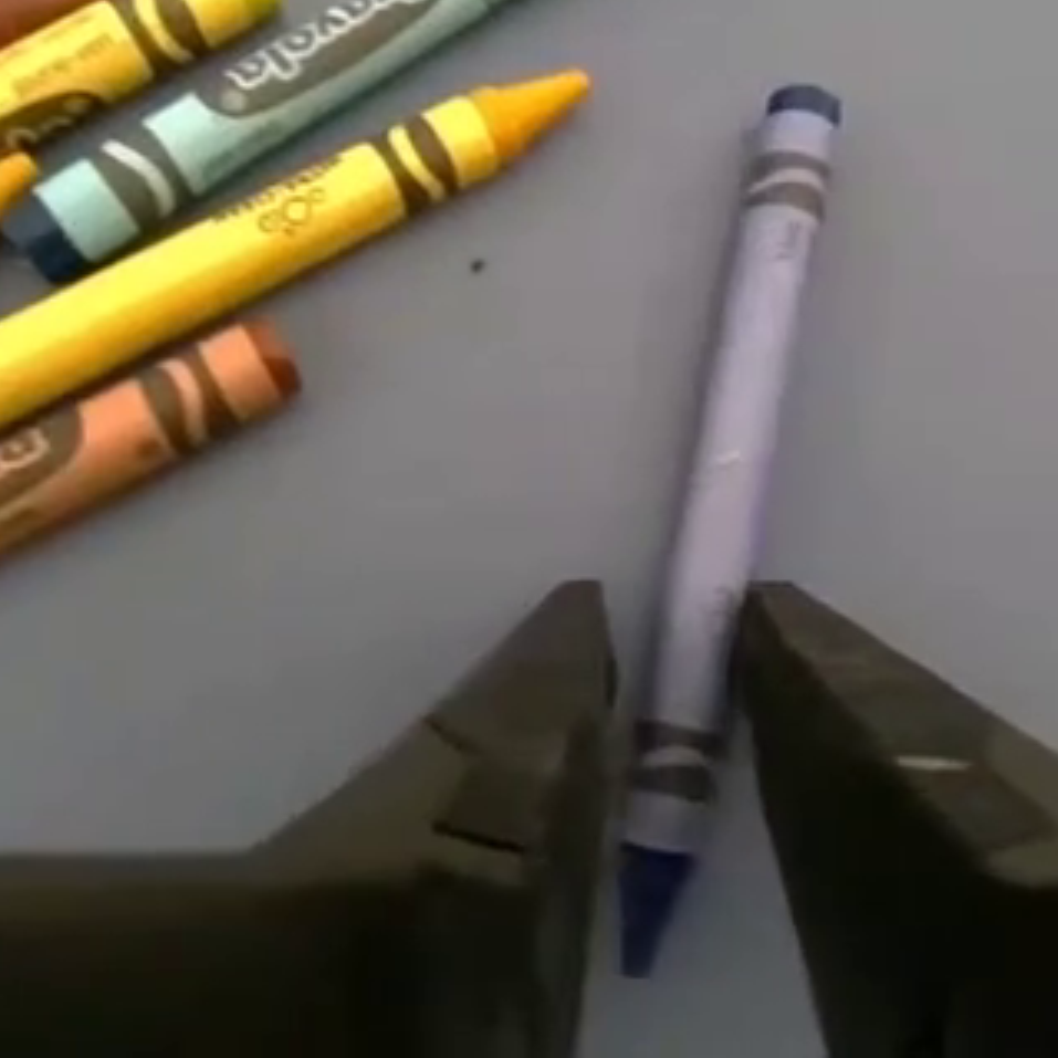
How long is the single blue-violet crayon in actual size? Roughly is fine.
=> approx. 0.09 m
Report the depth value at the single blue-violet crayon. Roughly is fine.
=> approx. 0.11 m
